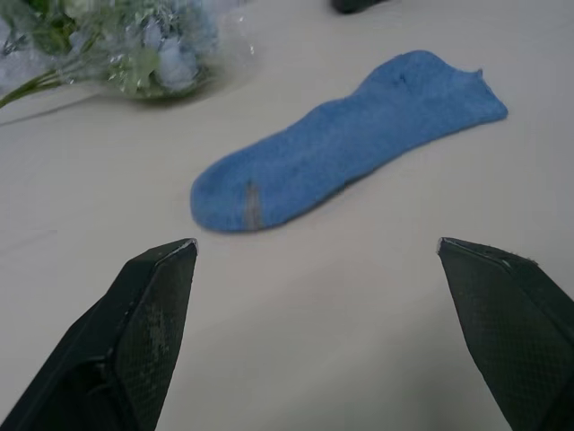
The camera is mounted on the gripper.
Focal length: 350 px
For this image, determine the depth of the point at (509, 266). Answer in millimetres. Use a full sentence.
Measured from the camera, the point at (509, 266) is 73 mm away.
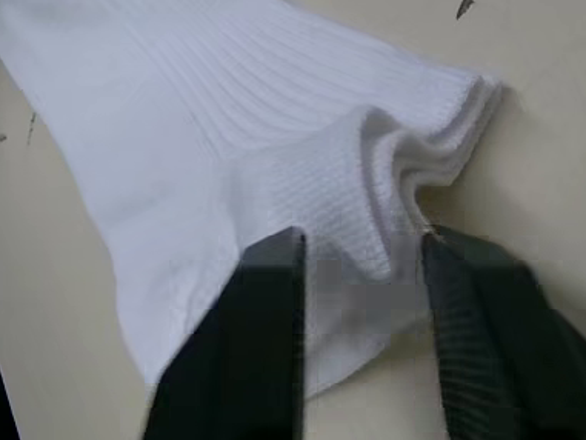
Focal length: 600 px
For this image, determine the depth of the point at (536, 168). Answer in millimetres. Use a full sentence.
Measured from the camera, the point at (536, 168) is 123 mm away.
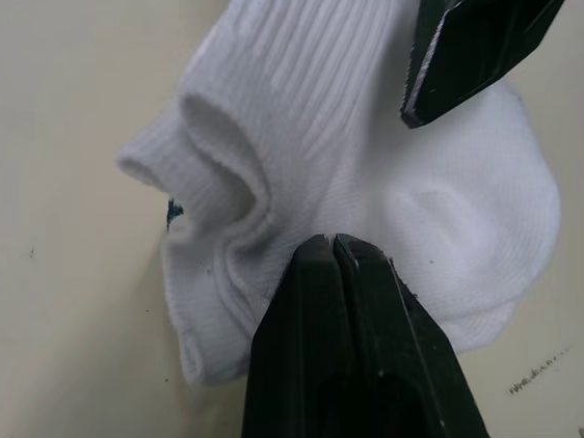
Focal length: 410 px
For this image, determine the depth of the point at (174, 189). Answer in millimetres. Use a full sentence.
Measured from the camera, the point at (174, 189) is 64 mm away.
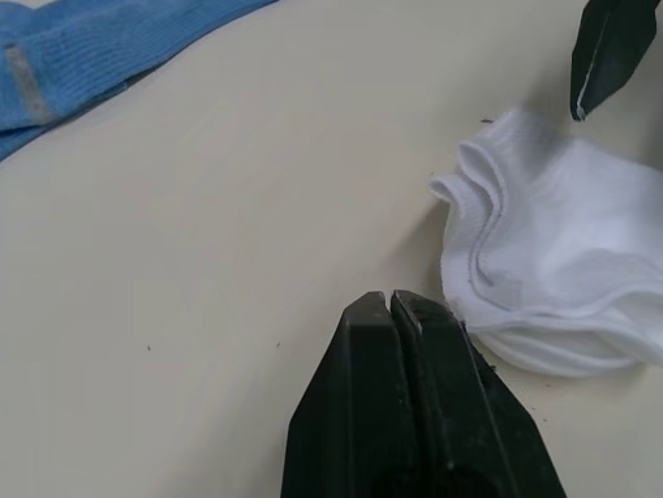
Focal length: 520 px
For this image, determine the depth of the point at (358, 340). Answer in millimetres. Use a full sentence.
Measured from the camera, the point at (358, 340) is 73 mm away.
